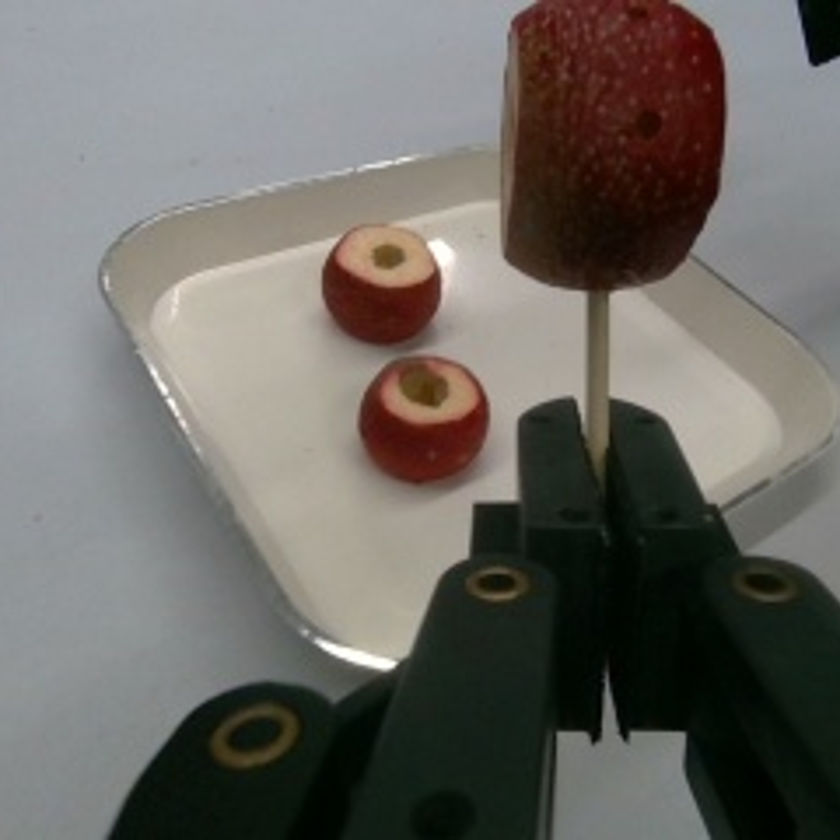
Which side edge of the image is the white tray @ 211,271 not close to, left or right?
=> Right
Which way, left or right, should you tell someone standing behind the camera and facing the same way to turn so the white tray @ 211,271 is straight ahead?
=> Left
